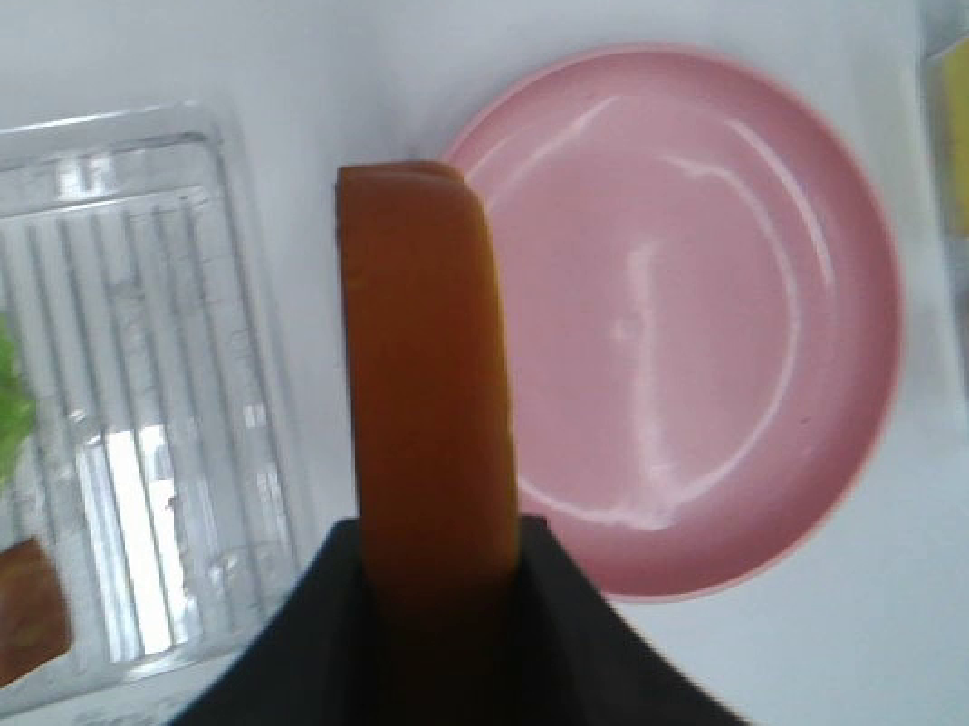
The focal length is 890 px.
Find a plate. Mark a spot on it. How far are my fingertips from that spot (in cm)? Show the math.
Where the fingertips would meet: at (431, 580), depth ≈ 12.1 cm
Plate: at (694, 245), depth ≈ 37.1 cm
Forward = object depth − fingertip depth = 37.1 − 12.1 = 25.0 cm
Right of the fingertips ≈ 10.9 cm
Down from the fingertips ≈ -7.3 cm
Distance = √(forward² + right² + down²) = √(25.0² + 10.9² + (-7.3)²) = 28.2 cm
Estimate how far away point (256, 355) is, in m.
0.341
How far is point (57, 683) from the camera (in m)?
0.324
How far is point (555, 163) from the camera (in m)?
0.359
